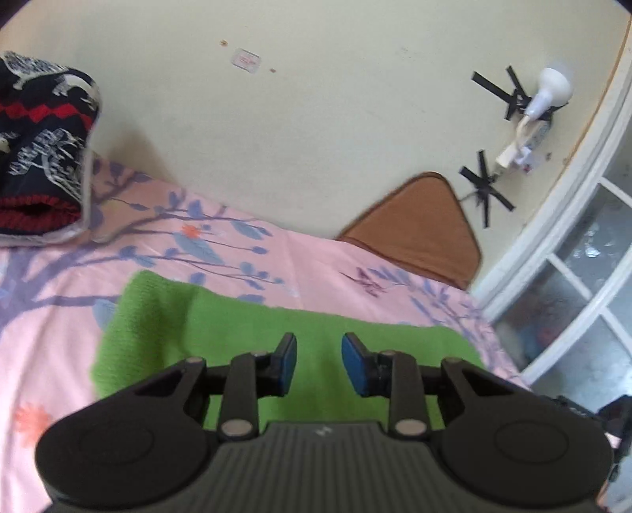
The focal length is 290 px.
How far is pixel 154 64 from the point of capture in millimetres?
259

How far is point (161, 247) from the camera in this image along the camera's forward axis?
27.3 cm

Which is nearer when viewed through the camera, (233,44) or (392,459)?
(392,459)

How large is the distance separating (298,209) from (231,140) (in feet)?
0.51

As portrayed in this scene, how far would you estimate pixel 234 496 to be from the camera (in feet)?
0.13

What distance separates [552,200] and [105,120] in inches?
37.83

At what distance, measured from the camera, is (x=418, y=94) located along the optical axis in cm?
38.5

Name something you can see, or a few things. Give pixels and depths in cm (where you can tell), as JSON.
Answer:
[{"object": "brown mat", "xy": [419, 225], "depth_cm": 53.5}, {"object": "pink tree-print bedsheet", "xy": [47, 339]}, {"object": "folded dark sweater", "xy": [43, 150]}, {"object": "taped wall plug", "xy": [525, 130], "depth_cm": 42.9}, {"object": "green knitted garment", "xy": [236, 328]}]

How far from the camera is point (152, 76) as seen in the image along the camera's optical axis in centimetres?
26.8

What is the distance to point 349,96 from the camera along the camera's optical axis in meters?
0.37

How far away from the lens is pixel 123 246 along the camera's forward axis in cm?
24.0

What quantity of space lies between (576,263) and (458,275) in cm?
35.6

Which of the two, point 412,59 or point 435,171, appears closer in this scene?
point 412,59

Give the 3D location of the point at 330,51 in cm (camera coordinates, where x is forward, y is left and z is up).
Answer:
(31.6, -0.6, 29.2)

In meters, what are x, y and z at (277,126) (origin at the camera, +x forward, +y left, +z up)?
(0.369, 0.066, 0.197)

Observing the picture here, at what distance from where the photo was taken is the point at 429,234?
557 mm

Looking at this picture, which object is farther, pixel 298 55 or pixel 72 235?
pixel 298 55

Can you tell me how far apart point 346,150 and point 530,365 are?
651mm
